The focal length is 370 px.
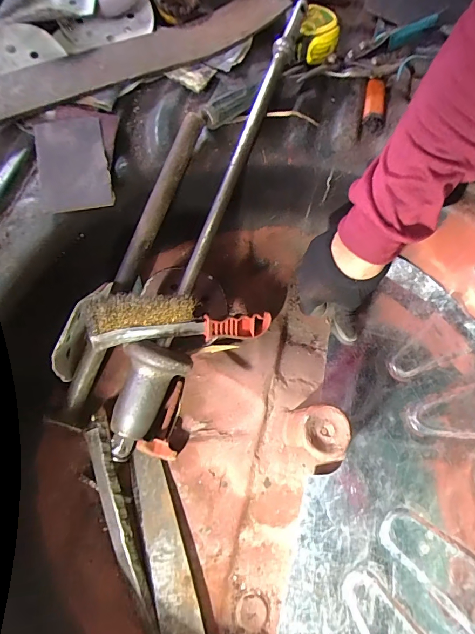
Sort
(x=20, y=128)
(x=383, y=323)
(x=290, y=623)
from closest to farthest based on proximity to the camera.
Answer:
1. (x=290, y=623)
2. (x=20, y=128)
3. (x=383, y=323)

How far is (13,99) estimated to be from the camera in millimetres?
422

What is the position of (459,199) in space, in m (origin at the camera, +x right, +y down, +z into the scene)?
(0.259, -0.137, 0.435)

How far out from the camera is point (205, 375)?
1.524 feet

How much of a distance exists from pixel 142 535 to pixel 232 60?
57.6 centimetres

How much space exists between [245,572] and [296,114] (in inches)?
20.71

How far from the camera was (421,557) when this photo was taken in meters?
0.380

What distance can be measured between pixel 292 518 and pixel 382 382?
191 millimetres

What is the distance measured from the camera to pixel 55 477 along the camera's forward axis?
42.8 cm

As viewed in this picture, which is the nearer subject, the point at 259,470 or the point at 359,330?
the point at 259,470

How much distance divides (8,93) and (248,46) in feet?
0.975

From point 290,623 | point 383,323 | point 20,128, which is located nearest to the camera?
point 290,623

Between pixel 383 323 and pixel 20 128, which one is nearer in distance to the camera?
pixel 20 128

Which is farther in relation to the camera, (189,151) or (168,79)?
(168,79)

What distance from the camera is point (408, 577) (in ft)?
1.233

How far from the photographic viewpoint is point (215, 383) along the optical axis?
459 millimetres

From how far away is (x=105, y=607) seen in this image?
0.372 metres

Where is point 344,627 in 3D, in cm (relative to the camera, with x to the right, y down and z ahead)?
(10.3, 30.0, 36.2)

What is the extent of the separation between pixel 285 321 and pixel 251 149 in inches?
8.66

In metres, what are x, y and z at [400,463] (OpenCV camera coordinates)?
(0.182, 0.163, 0.417)

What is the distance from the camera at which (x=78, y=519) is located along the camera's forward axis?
406 millimetres

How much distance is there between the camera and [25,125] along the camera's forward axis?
0.429 metres

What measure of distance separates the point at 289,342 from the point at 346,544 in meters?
0.231
